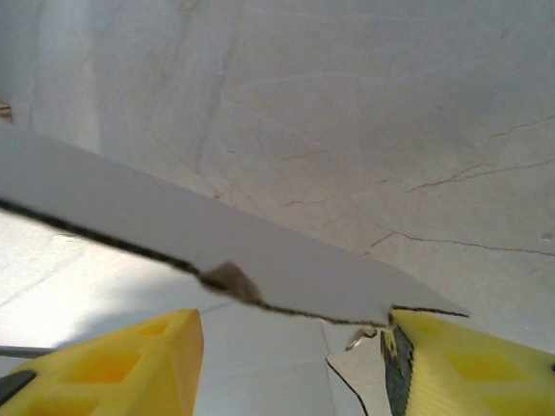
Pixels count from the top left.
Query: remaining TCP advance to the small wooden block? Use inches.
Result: 8.9
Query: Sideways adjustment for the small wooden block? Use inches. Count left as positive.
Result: 9.0
